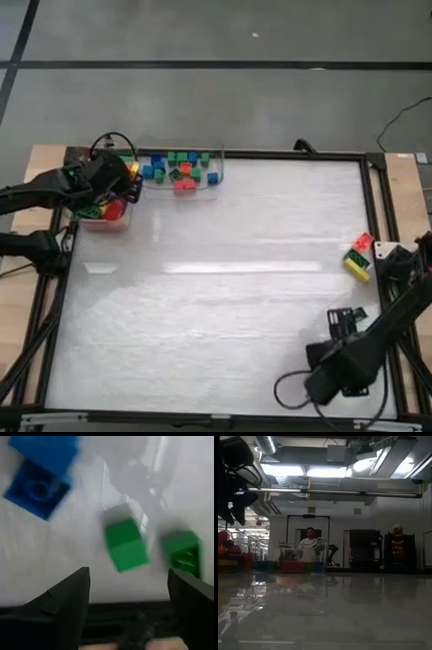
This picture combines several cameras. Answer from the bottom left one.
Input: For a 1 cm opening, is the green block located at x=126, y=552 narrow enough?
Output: No
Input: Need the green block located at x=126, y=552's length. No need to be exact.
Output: 4 cm
